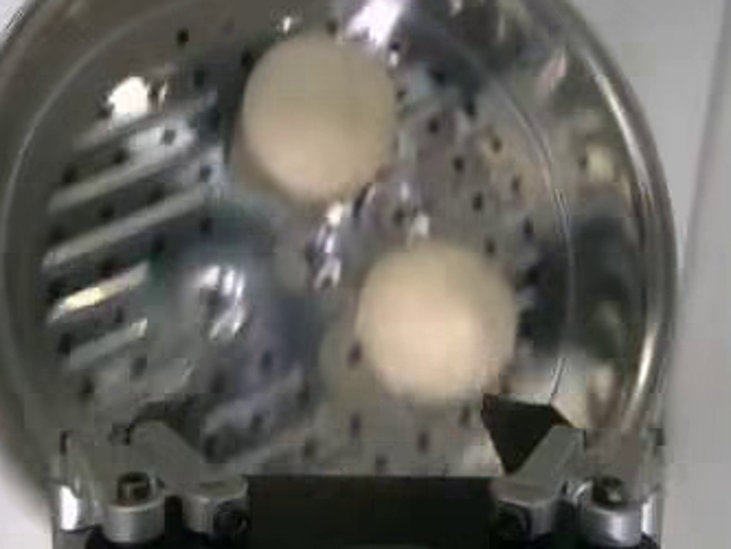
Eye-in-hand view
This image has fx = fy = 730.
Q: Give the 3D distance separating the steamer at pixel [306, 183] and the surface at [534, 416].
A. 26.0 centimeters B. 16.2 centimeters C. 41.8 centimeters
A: B
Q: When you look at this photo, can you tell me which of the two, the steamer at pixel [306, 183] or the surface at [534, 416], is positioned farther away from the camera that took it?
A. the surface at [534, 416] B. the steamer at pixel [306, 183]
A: B
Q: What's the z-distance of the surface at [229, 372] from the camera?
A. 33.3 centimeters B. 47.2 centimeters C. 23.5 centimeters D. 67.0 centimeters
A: A
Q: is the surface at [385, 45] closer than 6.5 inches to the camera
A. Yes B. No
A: B
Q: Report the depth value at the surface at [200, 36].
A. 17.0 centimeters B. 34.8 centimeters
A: B
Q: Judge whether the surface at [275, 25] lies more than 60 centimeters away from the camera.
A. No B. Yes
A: A
